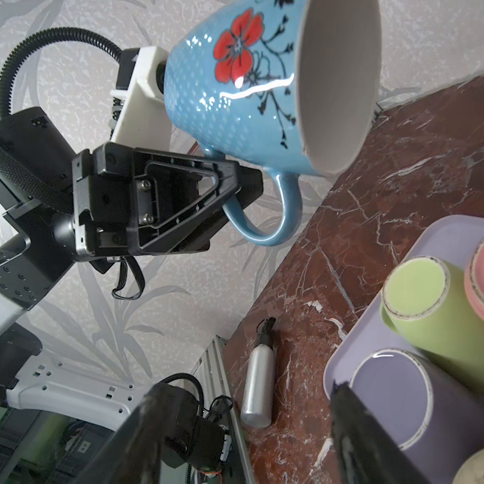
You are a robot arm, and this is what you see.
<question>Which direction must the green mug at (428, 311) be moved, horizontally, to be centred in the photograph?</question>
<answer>left</answer>
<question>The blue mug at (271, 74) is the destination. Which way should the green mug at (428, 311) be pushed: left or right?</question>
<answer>left</answer>
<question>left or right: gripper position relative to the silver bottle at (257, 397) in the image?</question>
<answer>left</answer>
